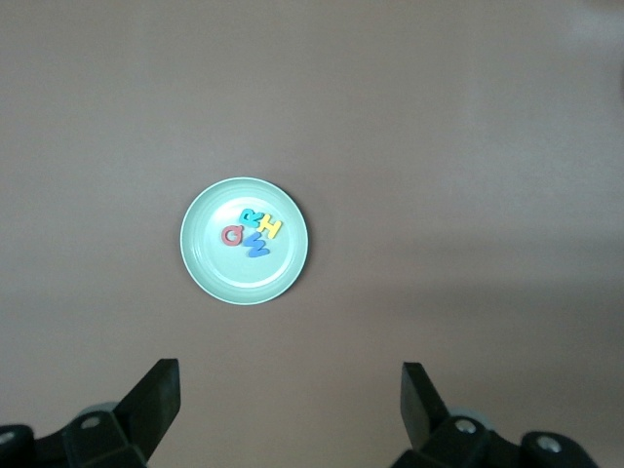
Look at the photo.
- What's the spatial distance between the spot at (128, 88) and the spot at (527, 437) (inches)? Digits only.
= 26.6
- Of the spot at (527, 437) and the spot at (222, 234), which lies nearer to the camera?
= spot at (527, 437)
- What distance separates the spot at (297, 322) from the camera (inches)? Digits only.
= 24.6
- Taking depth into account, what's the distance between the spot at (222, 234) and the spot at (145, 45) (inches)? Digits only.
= 12.6
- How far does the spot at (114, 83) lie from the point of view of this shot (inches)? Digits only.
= 23.4
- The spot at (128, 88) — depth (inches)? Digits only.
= 23.4
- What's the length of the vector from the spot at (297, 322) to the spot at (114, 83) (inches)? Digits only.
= 19.0
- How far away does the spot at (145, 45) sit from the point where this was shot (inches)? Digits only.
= 23.2
